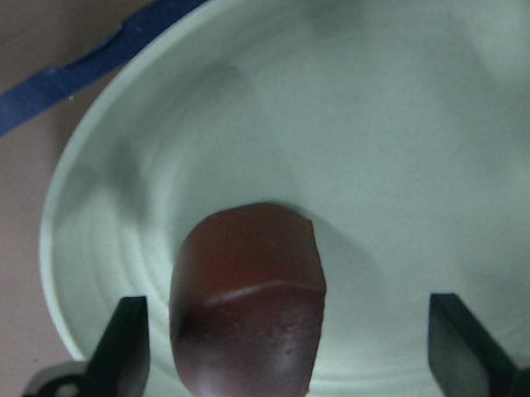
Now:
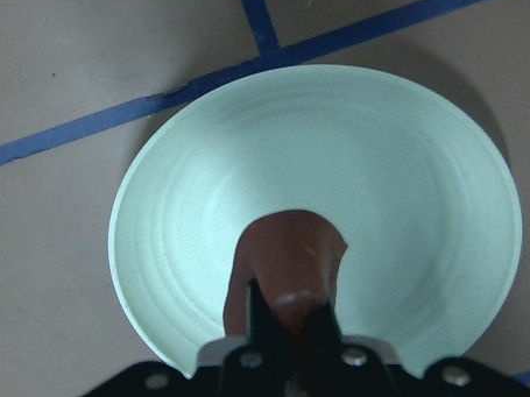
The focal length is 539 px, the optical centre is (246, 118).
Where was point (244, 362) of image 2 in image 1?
on the gripper
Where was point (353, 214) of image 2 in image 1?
[456, 189]
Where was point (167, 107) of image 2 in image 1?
[98, 76]
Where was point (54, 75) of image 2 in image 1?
out of view
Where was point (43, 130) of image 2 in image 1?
out of view
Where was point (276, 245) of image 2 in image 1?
moved
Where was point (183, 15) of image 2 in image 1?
out of view
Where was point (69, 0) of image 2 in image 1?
out of view
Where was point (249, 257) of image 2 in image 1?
moved
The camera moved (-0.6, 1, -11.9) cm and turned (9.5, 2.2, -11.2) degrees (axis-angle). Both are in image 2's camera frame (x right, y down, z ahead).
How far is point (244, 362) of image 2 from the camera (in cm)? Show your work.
Same point in image 1: it moves with the camera, so can't triangulate
Estimated depth ~ 11.2 cm
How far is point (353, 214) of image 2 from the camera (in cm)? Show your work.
Same point in image 1: (456, 189)
Lens distortion: small
Corrected for the turn = (456, 189) rotated by (-9.5, -2.2, 11.2) degrees = (414, 320)
Shift in y = 320 - 214 = 106 px
Pixels from centre = 320 - 118 = 202 px
Depth = (focal length * move down - pixels from centre * move ahead) / shift = (539 * 1 - 202 * (-11.9)) / 106 = (539 - (-2403.8)) / 106 = 2942.8 / 106 = 27.8 cm
